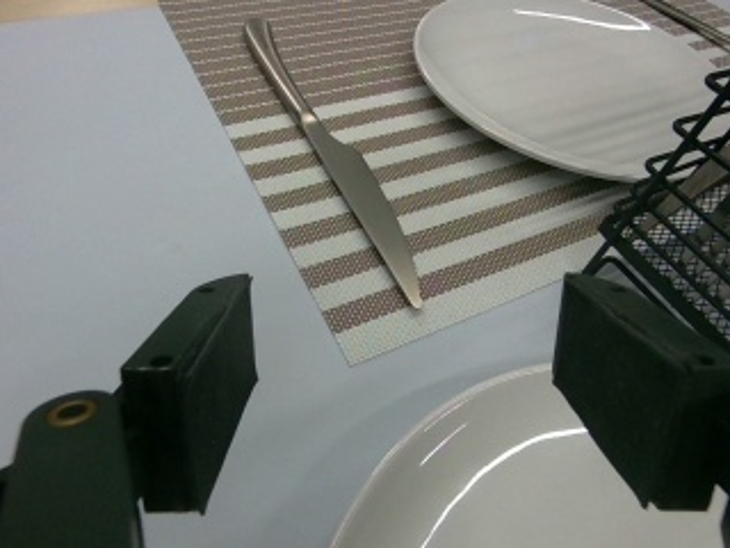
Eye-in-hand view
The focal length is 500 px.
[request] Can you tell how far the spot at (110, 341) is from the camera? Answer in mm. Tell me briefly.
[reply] Roughly 179mm from the viewpoint.
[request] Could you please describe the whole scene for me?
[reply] The photo shows a pale tabletop with a striped woven placemat, two light-coloured plates and some metal cutlery. Part of a wire basket is visible at one side, and the two dark jaws of a gripper reach in from the lower edges.
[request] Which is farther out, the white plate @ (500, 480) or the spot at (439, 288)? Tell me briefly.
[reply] The spot at (439, 288) is farther.
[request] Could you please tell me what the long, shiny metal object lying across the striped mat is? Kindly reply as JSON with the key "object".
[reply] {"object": "table knife"}
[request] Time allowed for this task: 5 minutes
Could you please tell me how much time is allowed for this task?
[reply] The time allowed for this task is 5 minutes.
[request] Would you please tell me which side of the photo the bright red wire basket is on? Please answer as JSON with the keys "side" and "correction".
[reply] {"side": "right", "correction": "The wire basket is black, not bright red."}
